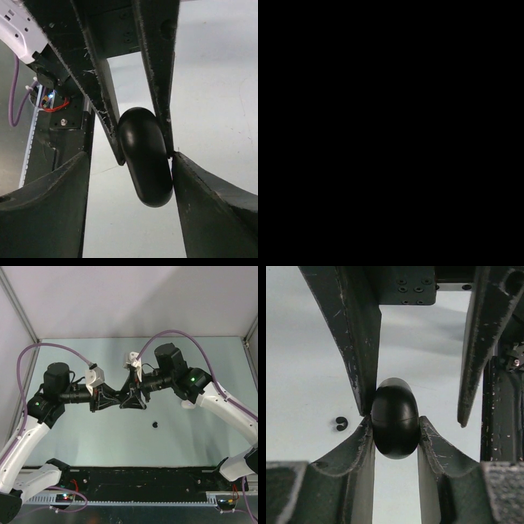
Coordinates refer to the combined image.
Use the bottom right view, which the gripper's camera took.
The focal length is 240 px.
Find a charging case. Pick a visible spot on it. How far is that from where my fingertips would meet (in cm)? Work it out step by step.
Where the fingertips would meet: at (399, 421), depth ≈ 14.9 cm
Charging case: at (393, 416), depth ≈ 11.5 cm
Ahead = object depth - fingertip depth = 11.5 - 14.9 = -3.4 cm
Right of the fingertips ≈ -0.2 cm
Down from the fingertips ≈ -0.7 cm
Straight-line distance = sqrt(ahead^2 + right^2 + down^2) = sqrt((-3.4)^2 + (-0.2)^2 + (-0.7)^2) = 3.5 cm
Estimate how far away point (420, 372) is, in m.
0.515
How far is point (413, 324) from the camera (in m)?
0.580
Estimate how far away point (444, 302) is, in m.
0.617
